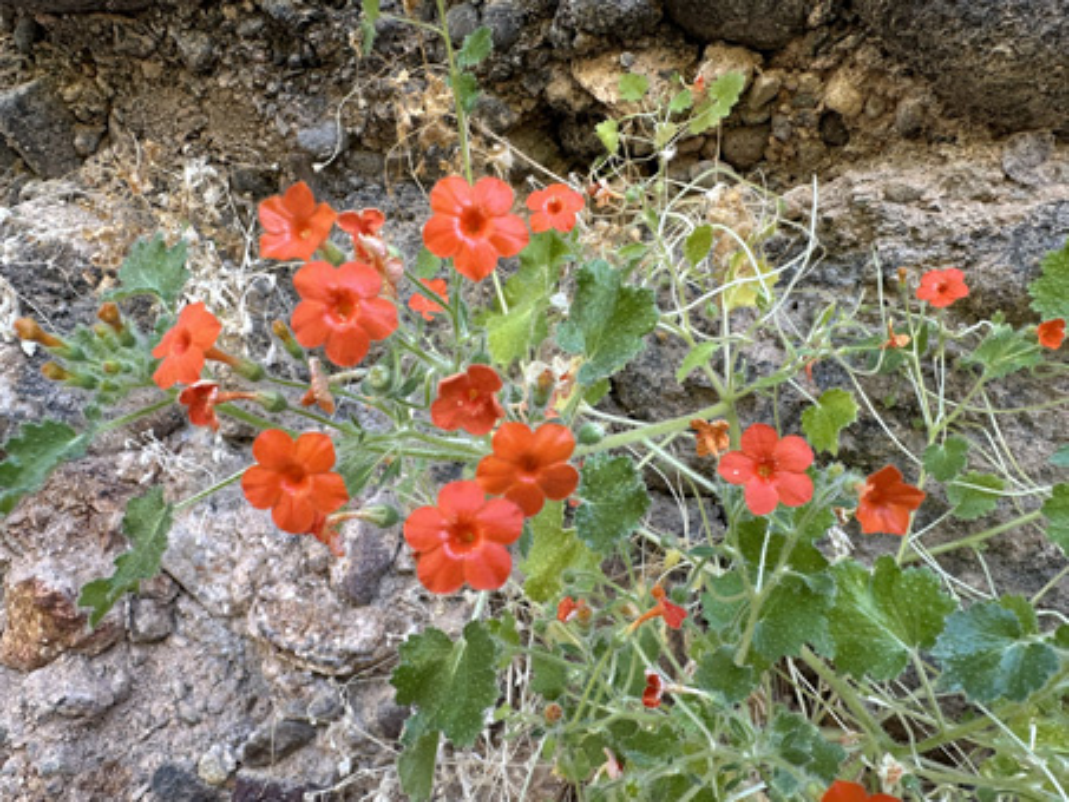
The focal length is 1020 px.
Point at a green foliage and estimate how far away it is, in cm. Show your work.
Pixel: (138, 557)
Edges: (90, 626), (161, 489)
Size in pixels = sqrt((161 - 90)^2 + (626 - 489)^2) = 154 px
True size ≈ 3.6 cm
Depth = focal length * true size / size in pixels = 1020 * 3.6 / 154 = 23.8 cm
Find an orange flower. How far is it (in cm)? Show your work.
Pixel: (463, 538)
Edges: (416, 564), (520, 510)
Size in pixels = sqrt((520 - 416)^2 + (564 - 510)^2) = 117 px
True size ≈ 2.5 cm
Depth = focal length * true size / size in pixels = 1020 * 2.5 / 117 = 21.8 cm
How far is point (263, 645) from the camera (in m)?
0.357
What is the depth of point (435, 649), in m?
0.264
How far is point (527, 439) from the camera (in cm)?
21.8
